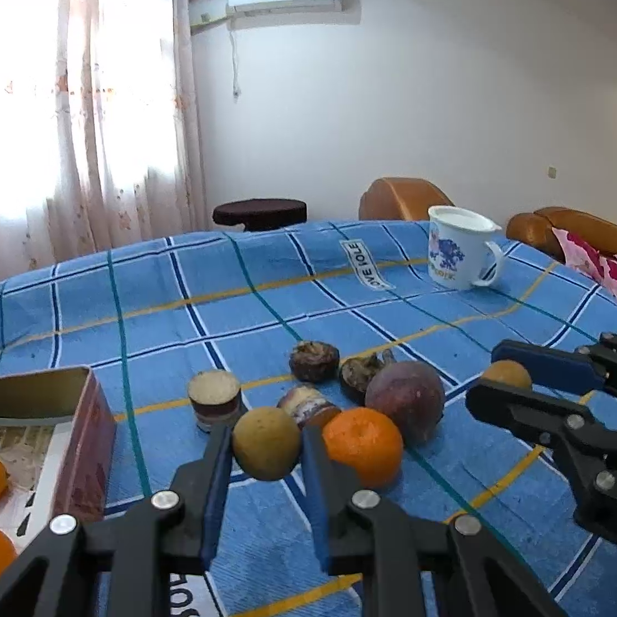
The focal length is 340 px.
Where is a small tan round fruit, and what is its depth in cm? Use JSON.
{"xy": [507, 372], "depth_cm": 11.4}
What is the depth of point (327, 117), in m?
1.980
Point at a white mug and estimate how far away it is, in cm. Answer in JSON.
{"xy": [461, 234], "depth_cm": 35.2}
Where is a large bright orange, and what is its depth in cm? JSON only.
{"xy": [363, 437], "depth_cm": 16.1}
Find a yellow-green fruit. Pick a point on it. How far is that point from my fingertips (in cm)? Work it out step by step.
Where the fingertips would meet: at (264, 438), depth ≈ 13.1 cm
Yellow-green fruit: at (264, 435), depth ≈ 11.0 cm
Forward = object depth - fingertip depth = 11.0 - 13.1 = -2.1 cm
Right of the fingertips ≈ 0.0 cm
Down from the fingertips ≈ -0.7 cm
Total distance = sqrt(forward^2 + right^2 + down^2) = sqrt((-2.1)^2 + 0.0^2 + (-0.7)^2) = 2.2 cm
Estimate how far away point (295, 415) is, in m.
0.188
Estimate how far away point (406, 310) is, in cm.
34.3
